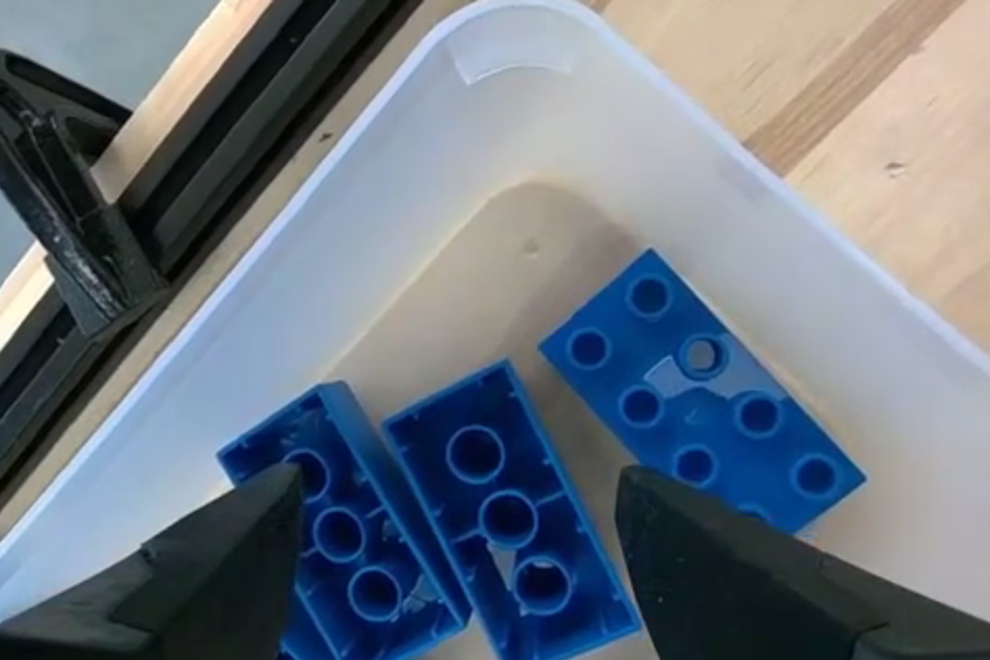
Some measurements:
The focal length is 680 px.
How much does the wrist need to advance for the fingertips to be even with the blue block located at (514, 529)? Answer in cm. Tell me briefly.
3.2cm along the approach axis.

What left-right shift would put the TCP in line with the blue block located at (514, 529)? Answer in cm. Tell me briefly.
Probably 1.3cm right.

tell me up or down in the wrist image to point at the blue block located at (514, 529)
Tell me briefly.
Down from the camera's view.

